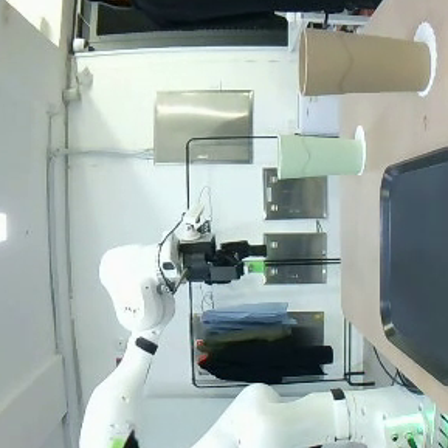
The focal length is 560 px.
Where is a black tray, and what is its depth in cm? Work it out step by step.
Position in the image: (427, 189)
Endpoints: (427, 154), (427, 371)
Size in pixels = 371 - 154 = 217 px
Physical size ≈ 26.4 cm
Depth = focal length × physical size / size in pixels = 560 × 26.4 / 217 = 68.1 cm
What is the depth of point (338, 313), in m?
4.418
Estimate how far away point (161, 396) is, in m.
4.430
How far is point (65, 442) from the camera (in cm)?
409.4
